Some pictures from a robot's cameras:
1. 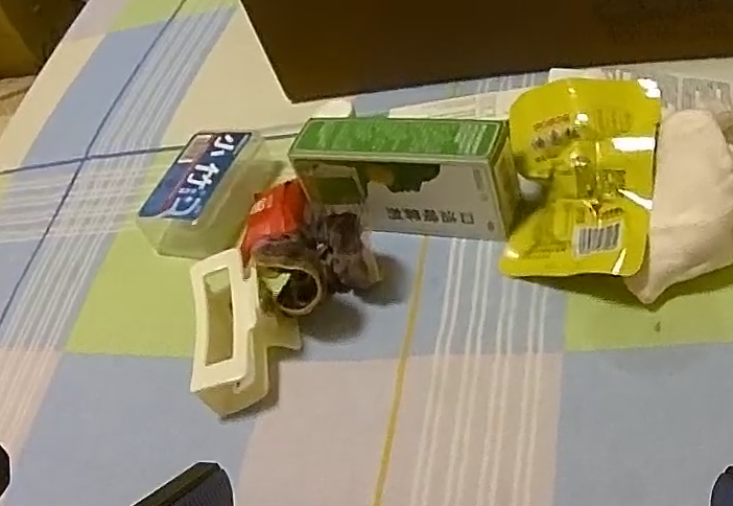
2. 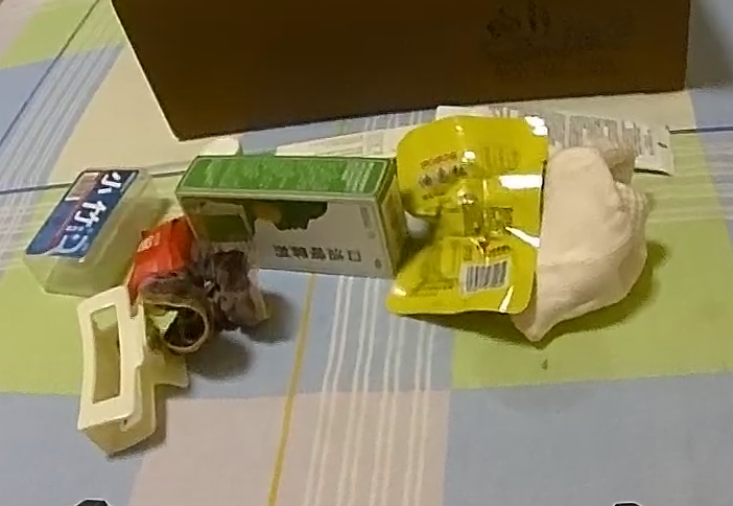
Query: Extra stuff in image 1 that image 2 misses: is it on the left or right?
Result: Left.
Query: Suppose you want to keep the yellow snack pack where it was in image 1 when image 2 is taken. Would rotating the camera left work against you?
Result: No.
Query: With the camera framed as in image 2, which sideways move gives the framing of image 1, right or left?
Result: Left.
